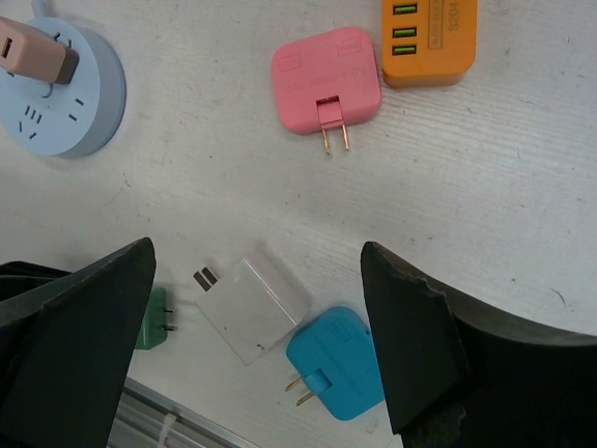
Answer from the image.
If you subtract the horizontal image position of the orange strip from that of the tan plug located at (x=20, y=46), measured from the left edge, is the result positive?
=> no
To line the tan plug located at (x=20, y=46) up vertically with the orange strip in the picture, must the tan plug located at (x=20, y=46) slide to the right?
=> yes
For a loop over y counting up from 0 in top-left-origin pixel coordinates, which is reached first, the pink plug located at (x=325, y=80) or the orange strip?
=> the orange strip
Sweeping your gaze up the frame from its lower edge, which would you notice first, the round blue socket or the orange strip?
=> the round blue socket
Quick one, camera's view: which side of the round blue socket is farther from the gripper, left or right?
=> left
